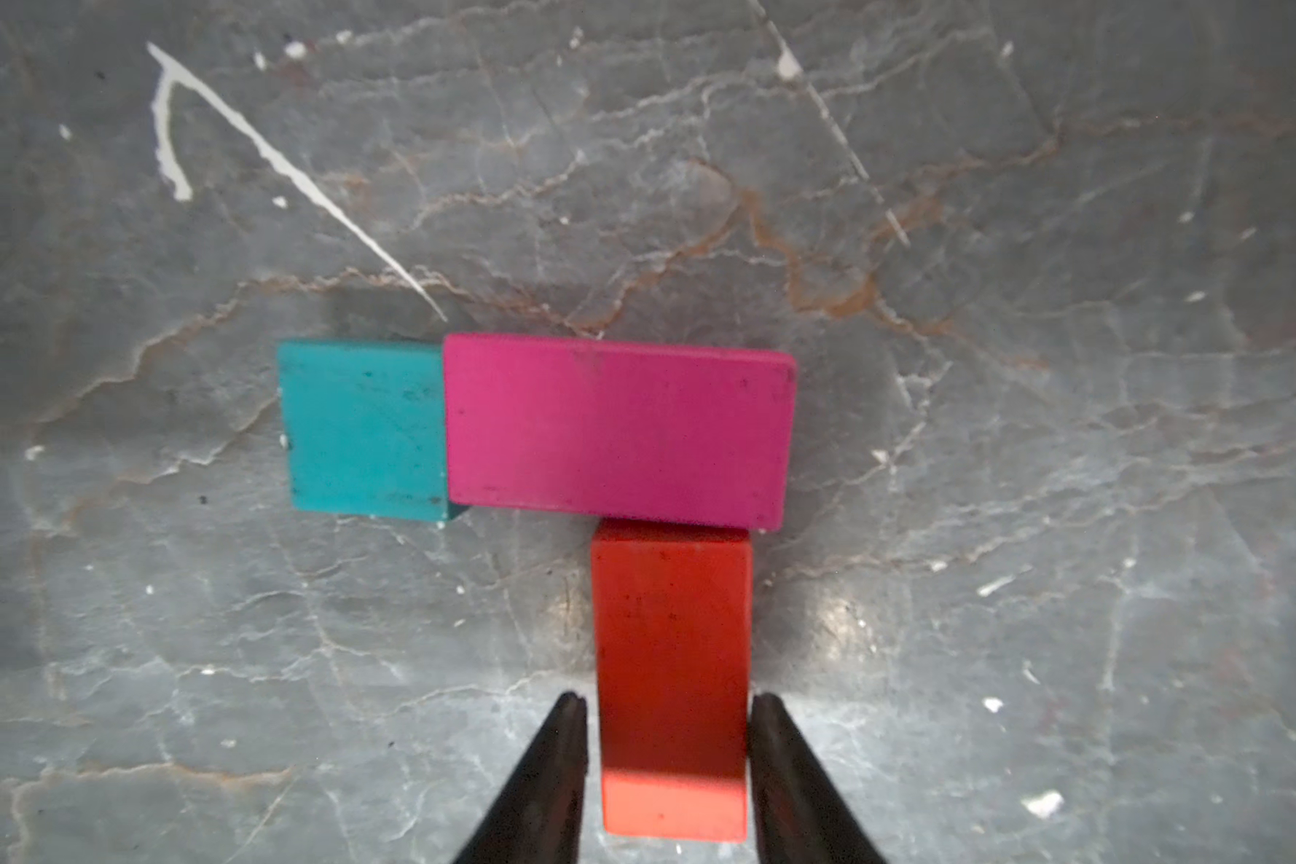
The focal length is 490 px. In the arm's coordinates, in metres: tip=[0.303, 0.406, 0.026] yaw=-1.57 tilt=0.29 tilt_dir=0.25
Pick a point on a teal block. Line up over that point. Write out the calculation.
Teal block: pixel (361, 393)
Going straight down, the gripper lands at: (681, 714)
Error right in the picture ~ -0.057 m
Error up in the picture ~ 0.057 m
Picture right, in the arm's axes = (cos(yaw), sin(yaw)) = (cos(-1.57), sin(-1.57)) = (0.001, -1.000)
Picture up, in the arm's axes = (-sin(yaw), cos(yaw)) = (1.000, 0.001)
Move = error right * picture right + error up * picture up = -0.057 * (0.001, -1.000) + 0.057 * (1.000, 0.001) = (0.057, 0.057) m
Goal = tip + move = (0.303, 0.406) + (0.057, 0.057) = (0.360, 0.463) m
Length of the move = sqrt(0.057**2 + 0.057**2) = 0.081 m
Lined up to begin with (within 0.02 m)? 0.081 >= 0.02, so no
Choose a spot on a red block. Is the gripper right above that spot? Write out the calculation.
Red block: pixel (672, 575)
Going straight down, the gripper lands at: (681, 714)
Error right in the picture ~ -0.002 m
Error up in the picture ~ 0.028 m
Picture right, in the arm's axes = (cos(yaw), sin(yaw)) = (cos(-1.57), sin(-1.57)) = (0.001, -1.000)
Picture up, in the arm's axes = (-sin(yaw), cos(yaw)) = (1.000, 0.001)
Move = error right * picture right + error up * picture up = -0.002 * (0.001, -1.000) + 0.028 * (1.000, 0.001) = (0.028, 0.002) m
Goal = tip + move = (0.303, 0.406) + (0.028, 0.002) = (0.331, 0.408) m
Length of the move = sqrt(0.028**2 + 0.002**2) = 0.028 m
Lined up (within 0.02 m)? 0.028 >= 0.02, so no
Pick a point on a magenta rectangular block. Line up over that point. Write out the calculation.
Magenta rectangular block: pixel (585, 426)
Going straight down, the gripper lands at: (681, 714)
Error right in the picture ~ -0.017 m
Error up in the picture ~ 0.052 m
Picture right, in the arm's axes = (cos(yaw), sin(yaw)) = (cos(-1.57), sin(-1.57)) = (0.001, -1.000)
Picture up, in the arm's axes = (-sin(yaw), cos(yaw)) = (1.000, 0.001)
Move = error right * picture right + error up * picture up = -0.017 * (0.001, -1.000) + 0.052 * (1.000, 0.001) = (0.052, 0.017) m
Goal = tip + move = (0.303, 0.406) + (0.052, 0.017) = (0.355, 0.423) m
Length of the move = sqrt(0.052**2 + 0.017**2) = 0.055 m
Lined up to begin with (within 0.02 m)? 0.055 >= 0.02, so no
